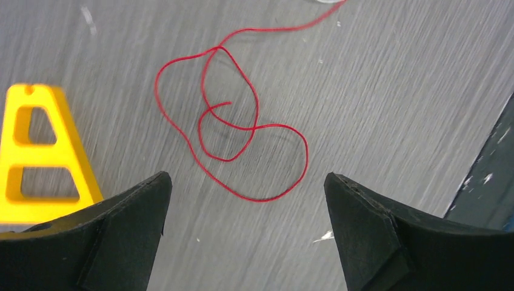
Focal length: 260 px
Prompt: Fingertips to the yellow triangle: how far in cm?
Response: 21 centimeters.

